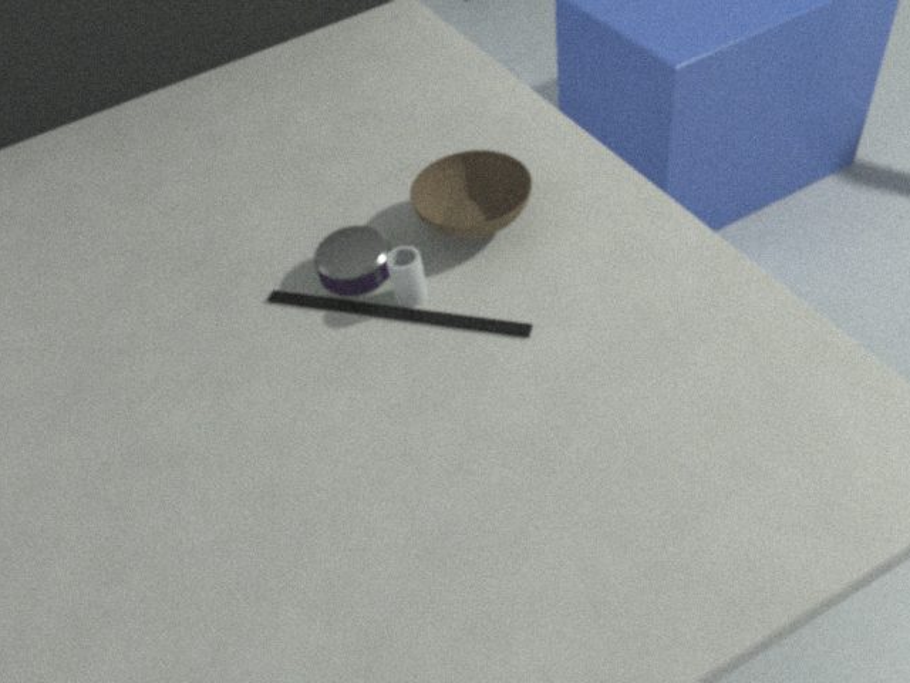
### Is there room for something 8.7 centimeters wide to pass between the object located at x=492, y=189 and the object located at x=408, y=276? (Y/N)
N.

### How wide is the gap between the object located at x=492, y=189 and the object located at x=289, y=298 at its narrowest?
Approximately 9.0 centimeters.

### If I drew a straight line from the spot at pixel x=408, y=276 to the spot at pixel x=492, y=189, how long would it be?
Approximately 19.0 centimeters.

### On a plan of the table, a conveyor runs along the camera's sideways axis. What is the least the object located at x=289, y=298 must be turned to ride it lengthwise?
Approximately 17°.

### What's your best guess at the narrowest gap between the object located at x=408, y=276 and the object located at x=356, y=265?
Approximately 1.8 centimeters.

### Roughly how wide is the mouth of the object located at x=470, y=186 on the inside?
Approximately 13.3 centimeters.

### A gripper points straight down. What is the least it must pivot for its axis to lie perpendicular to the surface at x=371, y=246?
Approximately 0°.

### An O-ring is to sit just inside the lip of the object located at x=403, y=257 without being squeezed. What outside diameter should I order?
Approximately 2.7 centimeters.

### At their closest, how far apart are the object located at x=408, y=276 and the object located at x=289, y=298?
Approximately 0.5 centimeters.

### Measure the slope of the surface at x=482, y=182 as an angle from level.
Approximately 44°.

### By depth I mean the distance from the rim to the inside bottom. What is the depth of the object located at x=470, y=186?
Approximately 4.3 centimeters.

